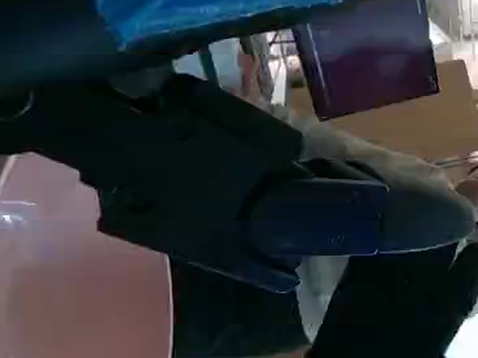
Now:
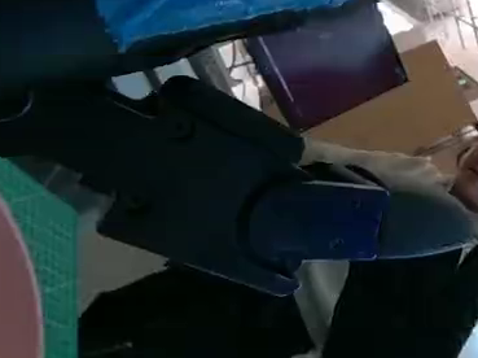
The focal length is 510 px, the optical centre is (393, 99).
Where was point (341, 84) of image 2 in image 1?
[374, 82]
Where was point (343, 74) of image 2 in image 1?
[379, 72]
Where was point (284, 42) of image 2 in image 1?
[329, 29]
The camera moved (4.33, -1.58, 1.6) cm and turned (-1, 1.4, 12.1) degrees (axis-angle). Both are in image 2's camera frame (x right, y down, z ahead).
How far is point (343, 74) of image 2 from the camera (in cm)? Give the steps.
In image 1: (379, 72)
Lens distortion: small
Without the rotation = (379, 72) rotated by (1, -1.4, -12.1) degrees = (360, 68)
Disparity in x = 360 - 343 = 17 px
Pixels from centre = 360 - 393 = -33 px
Depth = (focal length × move right - pixels from centre × move ahead) / disparity = (510 × 4.33 - (-33) × 1.6) / 17 = (2208.3 - (-52.8)) / 17 = 2261.1 / 17 = 133.0 cm
